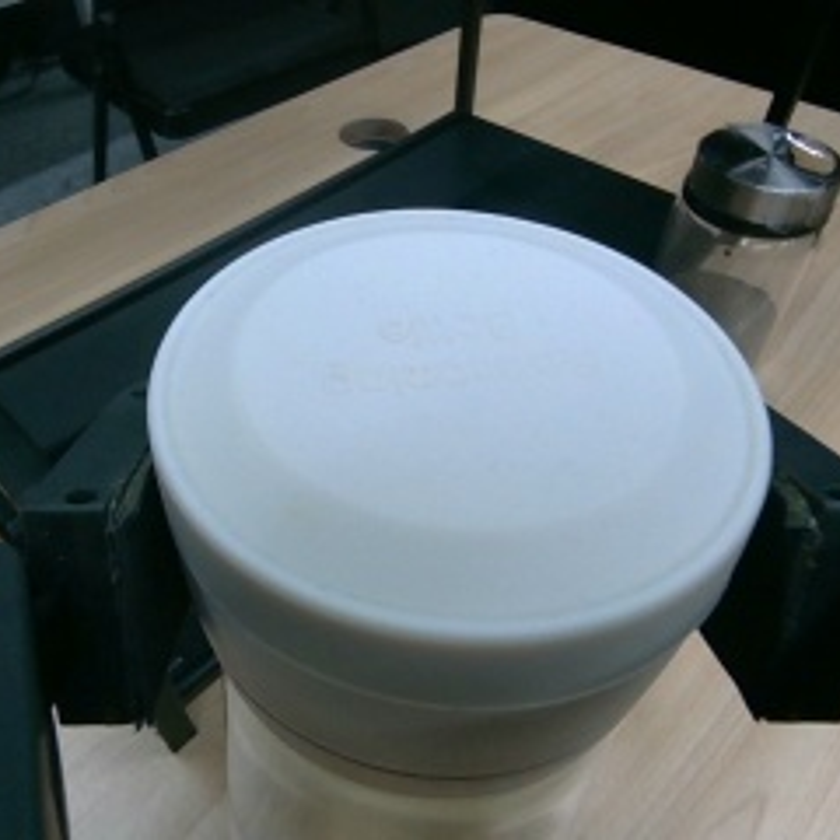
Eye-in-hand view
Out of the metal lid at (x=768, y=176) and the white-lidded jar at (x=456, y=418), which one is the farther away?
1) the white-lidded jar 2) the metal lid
2) the metal lid
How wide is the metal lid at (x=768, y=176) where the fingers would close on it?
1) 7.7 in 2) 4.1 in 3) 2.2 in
3) 2.2 in
